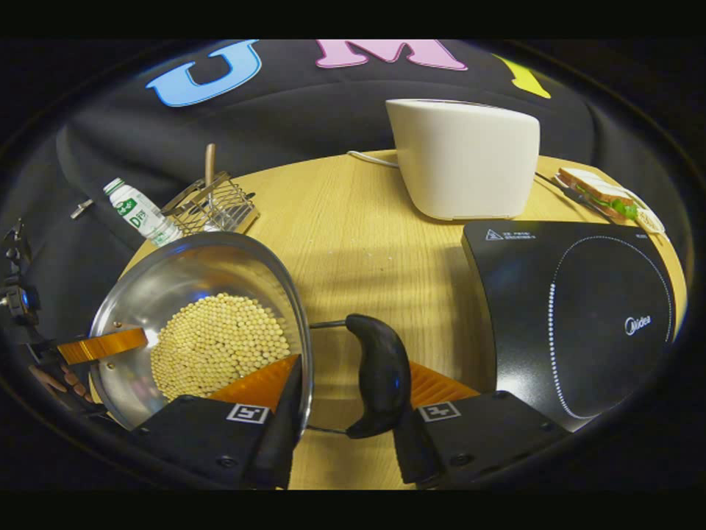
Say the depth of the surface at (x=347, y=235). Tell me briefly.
From where the picture was taken, the surface at (x=347, y=235) is about 24.6 centimetres away.

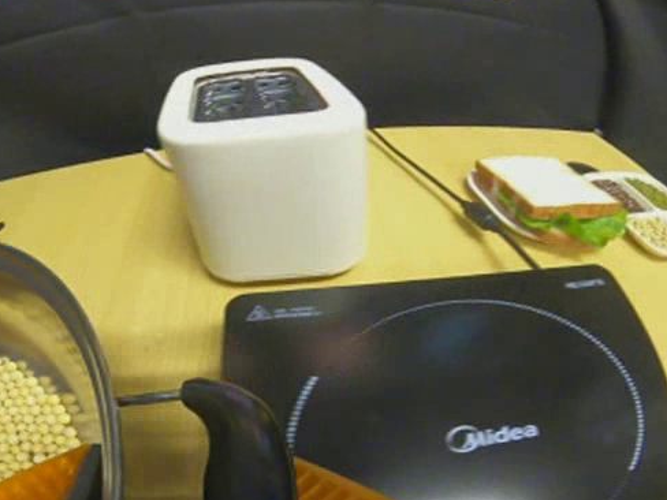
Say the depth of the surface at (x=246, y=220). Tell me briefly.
From where the picture was taken, the surface at (x=246, y=220) is about 26.9 centimetres away.

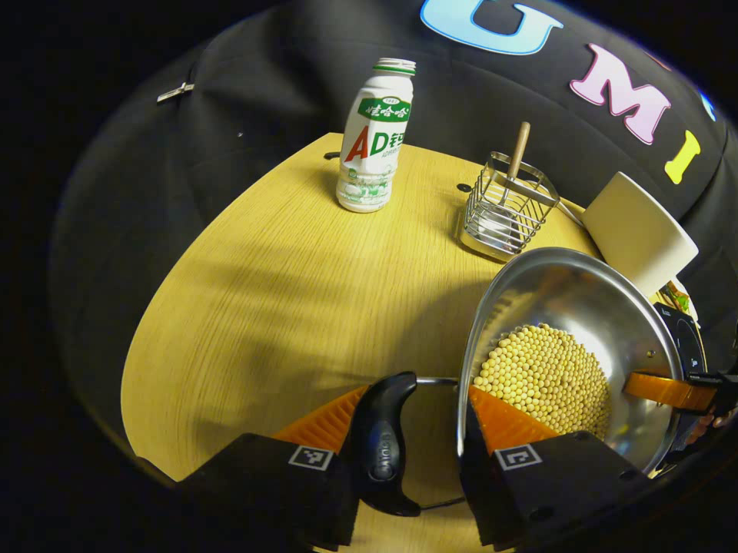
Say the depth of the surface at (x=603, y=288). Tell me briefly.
From where the picture was taken, the surface at (x=603, y=288) is about 16.7 centimetres away.

